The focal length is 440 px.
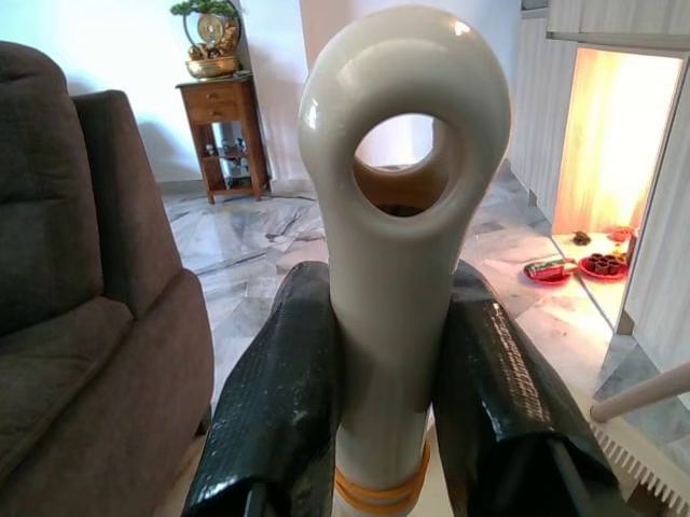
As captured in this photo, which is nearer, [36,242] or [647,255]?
[36,242]

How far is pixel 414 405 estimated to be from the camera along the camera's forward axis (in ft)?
0.28

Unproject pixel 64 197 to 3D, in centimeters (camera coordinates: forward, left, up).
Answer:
(77.2, 50.1, 10.7)

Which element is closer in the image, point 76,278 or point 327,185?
point 327,185

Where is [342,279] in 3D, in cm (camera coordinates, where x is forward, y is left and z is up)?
(6.9, 0.1, -0.3)

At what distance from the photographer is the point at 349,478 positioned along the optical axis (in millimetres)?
94

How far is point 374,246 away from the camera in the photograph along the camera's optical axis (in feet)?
0.21

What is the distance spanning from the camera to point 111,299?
814 mm

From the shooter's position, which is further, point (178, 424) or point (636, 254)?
point (636, 254)

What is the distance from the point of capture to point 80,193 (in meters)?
0.78

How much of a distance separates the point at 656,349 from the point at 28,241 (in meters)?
1.49

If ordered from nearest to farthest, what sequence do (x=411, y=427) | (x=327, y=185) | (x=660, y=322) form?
(x=327, y=185)
(x=411, y=427)
(x=660, y=322)

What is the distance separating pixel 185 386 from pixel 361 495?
95.5 centimetres

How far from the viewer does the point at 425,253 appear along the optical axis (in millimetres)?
64

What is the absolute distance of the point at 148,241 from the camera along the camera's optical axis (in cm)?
87.0

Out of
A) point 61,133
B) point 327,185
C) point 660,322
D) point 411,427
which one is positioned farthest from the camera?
point 660,322

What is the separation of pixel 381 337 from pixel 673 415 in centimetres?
134.2

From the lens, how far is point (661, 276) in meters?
1.15

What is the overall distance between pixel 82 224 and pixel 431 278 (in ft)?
2.85

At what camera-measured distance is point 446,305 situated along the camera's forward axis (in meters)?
0.07

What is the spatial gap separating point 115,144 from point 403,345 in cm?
89.9

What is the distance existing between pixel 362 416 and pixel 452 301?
27mm

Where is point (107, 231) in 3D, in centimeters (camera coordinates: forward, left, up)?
(81.2, 44.7, 5.1)
